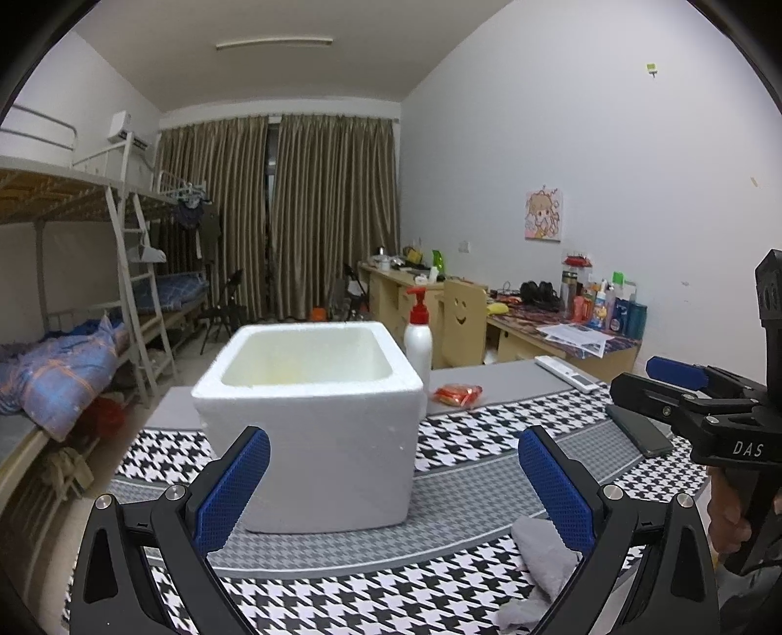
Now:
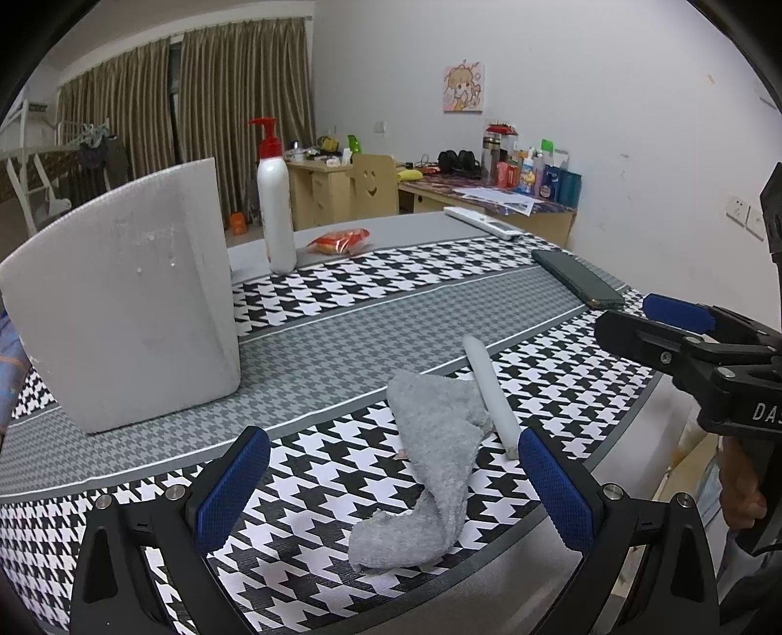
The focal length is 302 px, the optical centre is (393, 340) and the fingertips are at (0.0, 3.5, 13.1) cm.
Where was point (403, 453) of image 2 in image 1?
[523, 567]
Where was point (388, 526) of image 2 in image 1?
[516, 607]
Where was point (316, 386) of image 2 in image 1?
[463, 523]
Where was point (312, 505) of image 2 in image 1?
[467, 597]
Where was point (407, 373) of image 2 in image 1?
[524, 517]
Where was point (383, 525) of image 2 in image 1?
[513, 606]
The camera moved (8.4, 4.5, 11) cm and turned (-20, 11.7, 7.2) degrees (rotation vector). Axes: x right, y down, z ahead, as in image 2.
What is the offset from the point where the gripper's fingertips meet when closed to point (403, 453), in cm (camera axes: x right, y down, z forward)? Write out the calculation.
In image 1: (523, 567)
Lens distortion: too large to triangulate
Depth ~ 17.0 cm
Right of the camera ~ 0.6 cm
Down from the camera ~ 6.7 cm
Offset = (right, down, depth) - fingertips = (0.6, 6.7, 17.0) - (0.0, 3.5, 13.1) = (0.6, 3.2, 3.9) cm
Between the fingers? no
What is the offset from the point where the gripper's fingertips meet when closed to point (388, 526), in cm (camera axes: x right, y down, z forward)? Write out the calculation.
In image 1: (516, 607)
Lens distortion: too large to triangulate
Depth ~ 11.5 cm
Right of the camera ~ -0.2 cm
Down from the camera ~ 8.2 cm
Offset = (right, down, depth) - fingertips = (-0.2, 8.2, 11.5) - (0.0, 3.5, 13.1) = (-0.2, 4.7, -1.6) cm
Between the fingers? no
